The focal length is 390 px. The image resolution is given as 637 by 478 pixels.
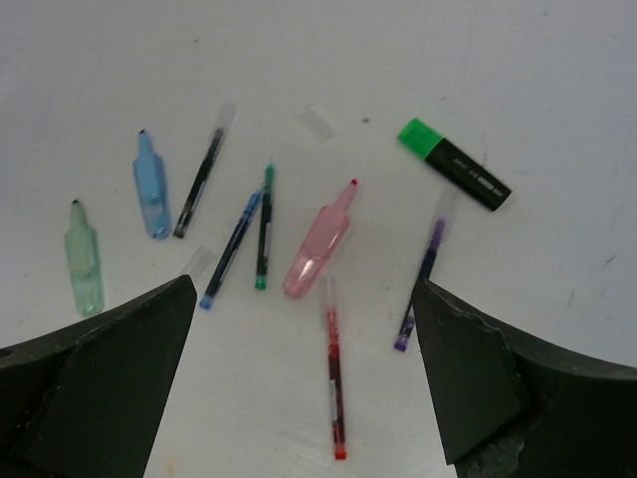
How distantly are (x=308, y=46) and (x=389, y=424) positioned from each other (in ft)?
1.17

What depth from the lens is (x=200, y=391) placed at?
1.066 feet

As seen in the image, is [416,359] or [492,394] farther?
[416,359]

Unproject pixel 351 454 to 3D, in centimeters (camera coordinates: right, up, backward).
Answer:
(2.5, -16.1, -29.8)

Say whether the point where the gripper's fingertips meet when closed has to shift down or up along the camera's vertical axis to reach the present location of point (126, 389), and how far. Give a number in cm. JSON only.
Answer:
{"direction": "down", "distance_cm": 2.1}

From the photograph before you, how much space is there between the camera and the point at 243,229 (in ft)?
1.15

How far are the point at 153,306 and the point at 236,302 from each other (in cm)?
22.8

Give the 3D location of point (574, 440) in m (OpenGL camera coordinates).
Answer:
(0.040, -0.031, -0.060)

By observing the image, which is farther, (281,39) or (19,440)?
(281,39)

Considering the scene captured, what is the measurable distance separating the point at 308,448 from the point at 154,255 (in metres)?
0.21

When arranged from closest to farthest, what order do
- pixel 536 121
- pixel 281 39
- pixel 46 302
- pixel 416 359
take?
1. pixel 416 359
2. pixel 536 121
3. pixel 46 302
4. pixel 281 39

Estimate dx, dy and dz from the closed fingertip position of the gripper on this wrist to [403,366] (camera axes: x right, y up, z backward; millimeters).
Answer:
(73, -80, -158)

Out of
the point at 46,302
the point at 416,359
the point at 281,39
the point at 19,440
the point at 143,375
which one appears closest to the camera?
the point at 19,440

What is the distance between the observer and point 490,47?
0.36 meters

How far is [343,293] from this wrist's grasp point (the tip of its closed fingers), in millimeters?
182

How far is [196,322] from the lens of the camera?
1.114 ft

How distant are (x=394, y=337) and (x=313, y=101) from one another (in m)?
0.23

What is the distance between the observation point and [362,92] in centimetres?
37.0

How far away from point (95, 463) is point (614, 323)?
0.35 m

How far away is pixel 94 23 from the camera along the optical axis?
17.27 inches

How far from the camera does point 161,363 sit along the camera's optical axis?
0.397 feet

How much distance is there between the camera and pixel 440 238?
32.5cm

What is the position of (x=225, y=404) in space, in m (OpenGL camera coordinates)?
(-0.077, -0.132, -0.320)

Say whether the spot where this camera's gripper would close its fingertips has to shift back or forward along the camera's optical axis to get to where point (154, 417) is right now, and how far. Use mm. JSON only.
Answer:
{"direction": "back", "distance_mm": 32}

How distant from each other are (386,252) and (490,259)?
0.08 meters

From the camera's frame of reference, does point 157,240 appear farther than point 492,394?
Yes

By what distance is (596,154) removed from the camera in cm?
32.6
